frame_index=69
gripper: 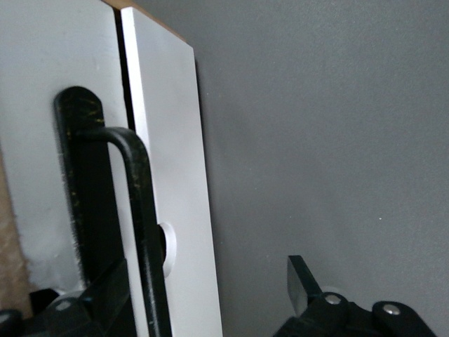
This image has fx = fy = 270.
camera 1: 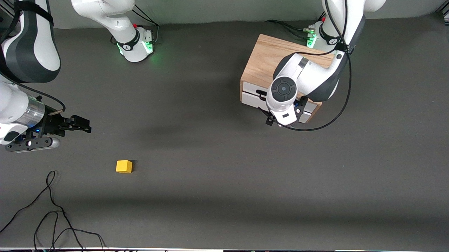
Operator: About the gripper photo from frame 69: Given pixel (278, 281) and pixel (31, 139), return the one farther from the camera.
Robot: pixel (278, 281)
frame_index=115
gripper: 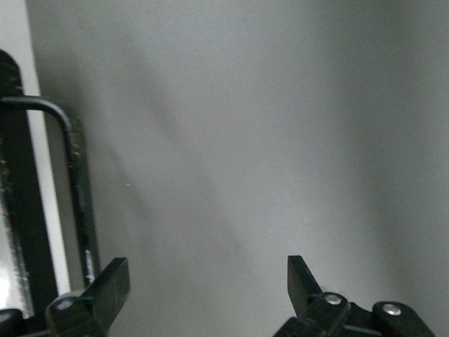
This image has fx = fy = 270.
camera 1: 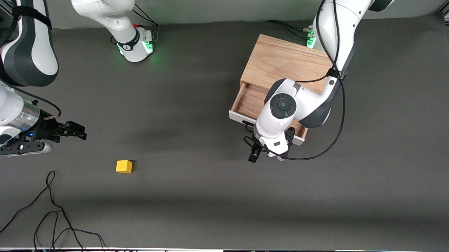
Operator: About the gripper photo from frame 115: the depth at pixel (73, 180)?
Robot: around 14.9 cm
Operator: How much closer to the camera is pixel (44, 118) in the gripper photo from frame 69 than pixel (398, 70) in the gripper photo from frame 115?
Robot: 18.9 cm
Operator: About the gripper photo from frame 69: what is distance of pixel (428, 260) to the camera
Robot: around 25.0 cm
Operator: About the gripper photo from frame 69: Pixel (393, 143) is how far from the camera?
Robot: around 24.2 cm
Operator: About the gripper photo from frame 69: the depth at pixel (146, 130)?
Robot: around 17.8 cm
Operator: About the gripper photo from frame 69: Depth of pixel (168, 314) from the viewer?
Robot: around 14.8 cm
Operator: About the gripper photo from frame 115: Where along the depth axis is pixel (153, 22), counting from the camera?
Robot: around 26.5 cm
